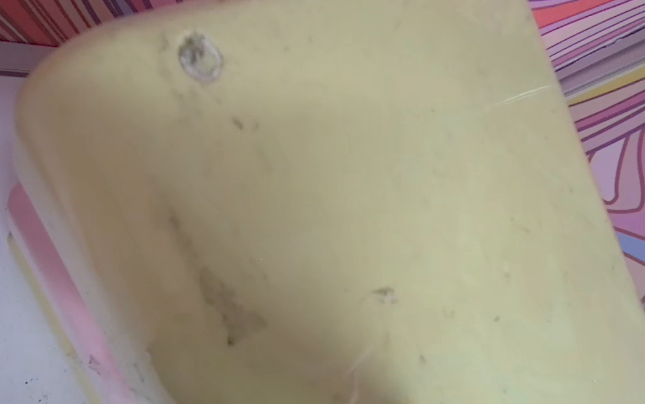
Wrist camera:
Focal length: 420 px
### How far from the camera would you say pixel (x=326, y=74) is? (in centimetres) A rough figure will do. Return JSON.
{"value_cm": 11}

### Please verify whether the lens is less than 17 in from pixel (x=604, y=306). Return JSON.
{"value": true}

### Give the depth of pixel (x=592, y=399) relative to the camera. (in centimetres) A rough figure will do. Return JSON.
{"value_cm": 16}

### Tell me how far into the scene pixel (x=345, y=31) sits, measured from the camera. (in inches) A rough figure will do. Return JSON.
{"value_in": 5}

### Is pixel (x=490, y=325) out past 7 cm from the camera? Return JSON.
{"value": true}

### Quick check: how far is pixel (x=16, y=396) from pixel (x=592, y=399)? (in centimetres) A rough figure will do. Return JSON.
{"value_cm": 28}

